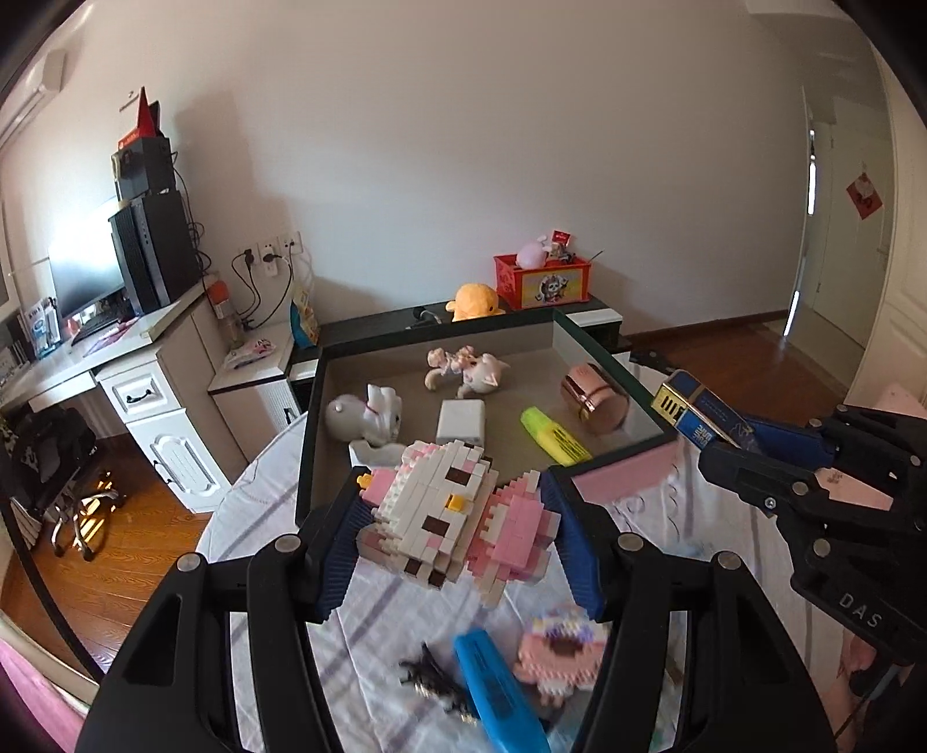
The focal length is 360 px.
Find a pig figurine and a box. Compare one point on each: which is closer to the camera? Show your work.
Pig figurine: pixel (481, 377), depth ≈ 35.4 cm
Box: pixel (558, 283), depth ≈ 127.9 cm
Compare the depths: 35.4 < 127.9
Closer to the camera: pig figurine
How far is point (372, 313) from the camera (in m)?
1.396
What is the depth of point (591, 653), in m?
0.143
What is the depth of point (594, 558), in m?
0.072
